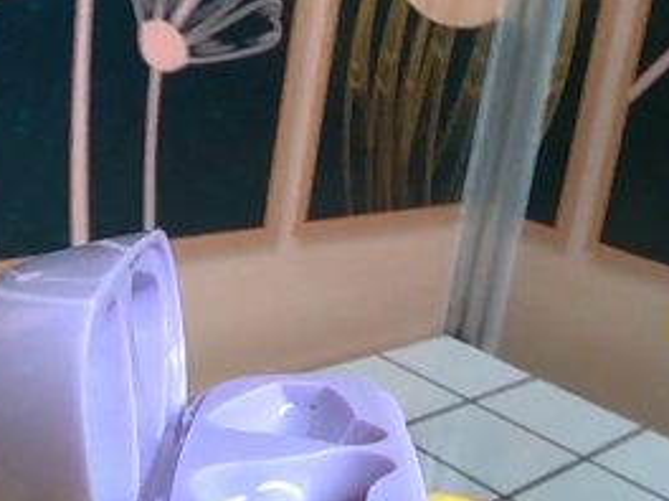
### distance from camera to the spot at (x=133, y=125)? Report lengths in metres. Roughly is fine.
Maybe 0.64 metres.

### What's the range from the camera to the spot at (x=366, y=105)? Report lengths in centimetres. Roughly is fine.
It's roughly 80 centimetres from the lens.

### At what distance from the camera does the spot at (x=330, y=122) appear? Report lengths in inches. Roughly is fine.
I'd say 31 inches.

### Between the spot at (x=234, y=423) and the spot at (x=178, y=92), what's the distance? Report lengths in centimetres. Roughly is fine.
Somewhere around 59 centimetres.

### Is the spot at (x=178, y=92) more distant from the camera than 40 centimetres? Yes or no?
yes

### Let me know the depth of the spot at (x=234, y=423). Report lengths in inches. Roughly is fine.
The spot at (x=234, y=423) sits about 4 inches away.

